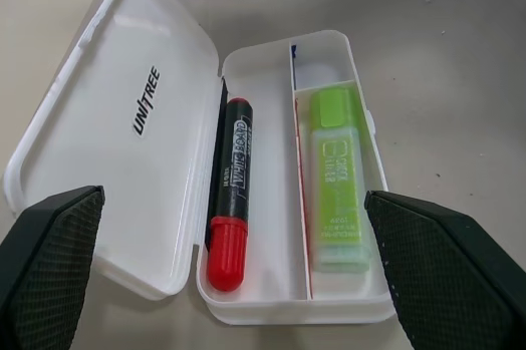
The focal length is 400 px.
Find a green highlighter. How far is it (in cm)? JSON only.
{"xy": [341, 240], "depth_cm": 16.0}
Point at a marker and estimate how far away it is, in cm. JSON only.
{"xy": [225, 265], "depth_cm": 16.7}
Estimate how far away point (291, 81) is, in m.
0.242
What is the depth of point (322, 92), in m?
0.212
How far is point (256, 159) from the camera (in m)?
0.216
